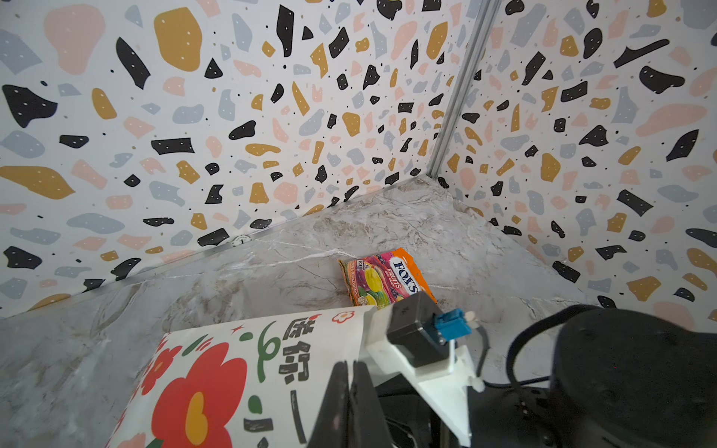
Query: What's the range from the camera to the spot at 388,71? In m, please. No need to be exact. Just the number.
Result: 0.53
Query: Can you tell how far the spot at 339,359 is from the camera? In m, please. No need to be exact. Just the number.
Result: 0.15
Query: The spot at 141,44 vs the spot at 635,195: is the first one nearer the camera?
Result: Yes
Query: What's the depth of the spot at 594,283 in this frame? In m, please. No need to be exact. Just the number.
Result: 0.58
